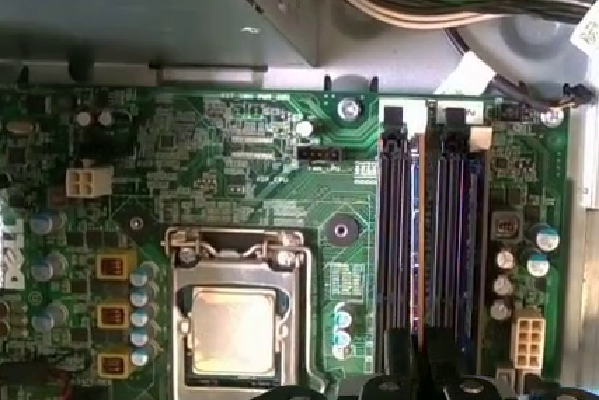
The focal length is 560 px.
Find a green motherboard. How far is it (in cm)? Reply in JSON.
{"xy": [152, 256], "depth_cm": 20.2}
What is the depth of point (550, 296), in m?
0.203
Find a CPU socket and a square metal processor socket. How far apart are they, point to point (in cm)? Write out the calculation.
CPU socket: at (241, 281), depth ≈ 20.0 cm
Square metal processor socket: at (232, 319), depth ≈ 20.1 cm
Difference in the image plane ≈ 1.4 cm
Depth difference = 20.1 − 20.0 = 0.1 cm
Straight-line distance = √(difference in the image plane² + depth difference²) = √(1.4² + 0.1²) = 1.4 cm
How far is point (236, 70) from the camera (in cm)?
20.2
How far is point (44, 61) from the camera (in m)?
0.201
